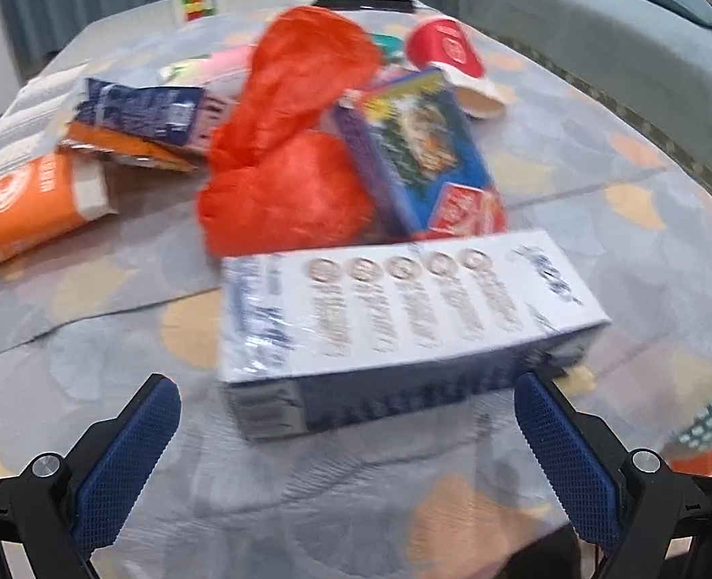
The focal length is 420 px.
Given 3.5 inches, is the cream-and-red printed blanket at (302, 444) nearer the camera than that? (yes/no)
I can't spot any cream-and-red printed blanket.
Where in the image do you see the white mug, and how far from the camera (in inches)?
I can't answer that: there isn't a white mug in the photo.
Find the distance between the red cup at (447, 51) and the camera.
Measured from the camera, the red cup at (447, 51) is 10.0 inches away.
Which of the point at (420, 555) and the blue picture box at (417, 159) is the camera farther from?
Of the point at (420, 555) and the blue picture box at (417, 159), the one farther from the camera is the blue picture box at (417, 159).
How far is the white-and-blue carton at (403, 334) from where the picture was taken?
The distance from the camera to the white-and-blue carton at (403, 334) is 5.0 inches.
